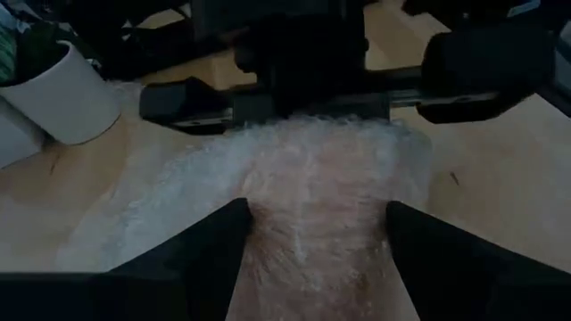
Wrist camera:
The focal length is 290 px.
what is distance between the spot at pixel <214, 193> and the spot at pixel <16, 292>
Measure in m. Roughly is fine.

0.09 m

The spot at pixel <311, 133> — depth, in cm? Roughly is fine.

12 cm

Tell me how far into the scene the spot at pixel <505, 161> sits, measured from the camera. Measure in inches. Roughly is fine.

6 in

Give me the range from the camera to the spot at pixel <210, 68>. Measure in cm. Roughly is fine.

28 cm

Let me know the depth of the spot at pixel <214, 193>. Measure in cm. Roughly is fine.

13 cm

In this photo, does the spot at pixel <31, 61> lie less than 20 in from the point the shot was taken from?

yes

